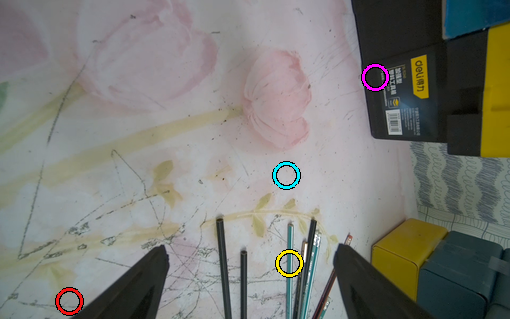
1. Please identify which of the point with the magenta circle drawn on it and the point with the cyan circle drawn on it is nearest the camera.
The point with the cyan circle drawn on it
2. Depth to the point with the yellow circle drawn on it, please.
24.2 cm
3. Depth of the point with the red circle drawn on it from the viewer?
12.4 cm
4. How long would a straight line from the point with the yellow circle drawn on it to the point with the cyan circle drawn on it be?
11.2 cm
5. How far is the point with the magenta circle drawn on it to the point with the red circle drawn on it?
42.2 cm
